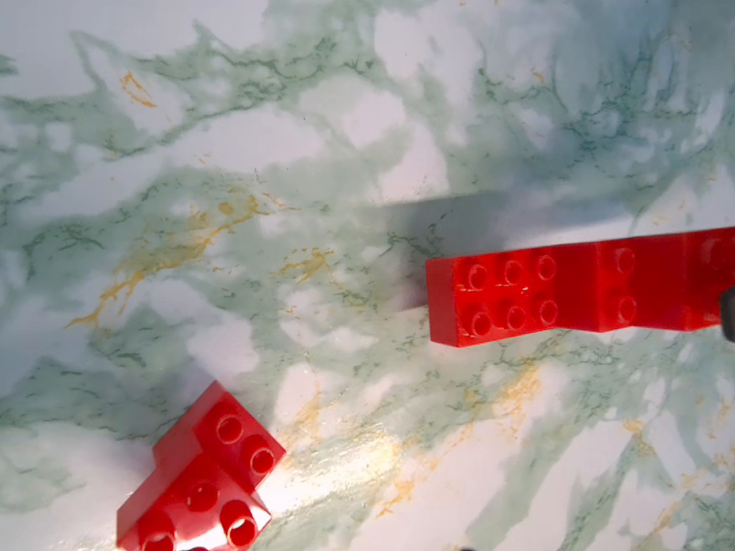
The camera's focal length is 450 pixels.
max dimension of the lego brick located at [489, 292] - 0.049 m
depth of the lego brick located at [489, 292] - 0.171 m
